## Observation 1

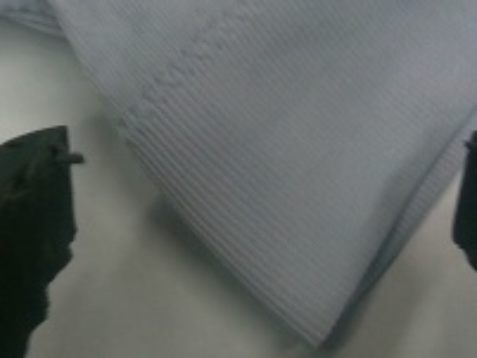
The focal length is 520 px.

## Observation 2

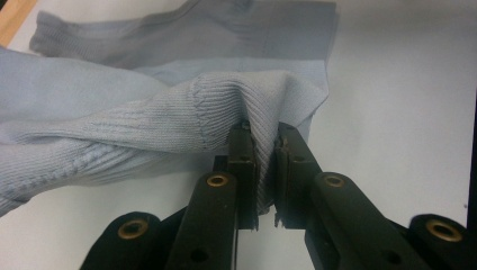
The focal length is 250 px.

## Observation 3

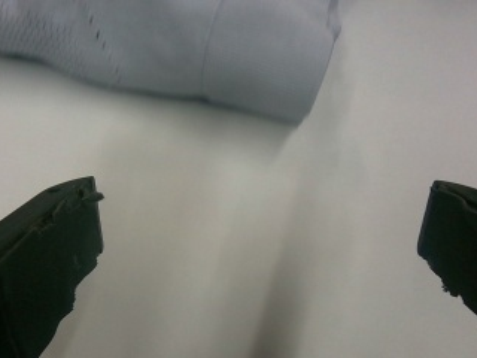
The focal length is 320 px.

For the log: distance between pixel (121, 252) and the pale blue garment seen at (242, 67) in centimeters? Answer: 11.4 cm
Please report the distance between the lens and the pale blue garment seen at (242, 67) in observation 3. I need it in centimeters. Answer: 16.9 cm
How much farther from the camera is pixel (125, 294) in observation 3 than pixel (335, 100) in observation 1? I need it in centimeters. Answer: 3.9 cm
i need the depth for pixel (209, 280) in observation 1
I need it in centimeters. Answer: 11.7 cm
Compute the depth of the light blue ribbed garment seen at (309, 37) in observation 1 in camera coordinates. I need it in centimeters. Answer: 11.5 cm
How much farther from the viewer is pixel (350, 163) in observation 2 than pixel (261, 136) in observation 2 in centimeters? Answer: 9.2 cm
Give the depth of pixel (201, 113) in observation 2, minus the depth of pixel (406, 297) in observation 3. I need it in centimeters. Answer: -3.9 cm
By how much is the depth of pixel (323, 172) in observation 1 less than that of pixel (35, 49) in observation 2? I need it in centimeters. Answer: 16.4 cm
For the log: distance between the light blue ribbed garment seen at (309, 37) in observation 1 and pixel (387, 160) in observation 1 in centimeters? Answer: 3.3 cm
